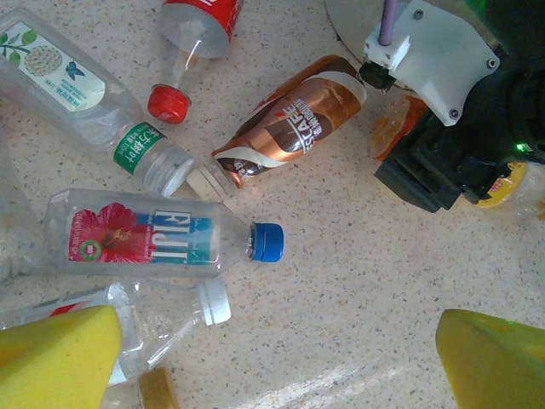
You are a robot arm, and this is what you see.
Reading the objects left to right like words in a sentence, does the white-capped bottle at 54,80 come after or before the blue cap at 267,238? before
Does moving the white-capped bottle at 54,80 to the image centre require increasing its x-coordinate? yes
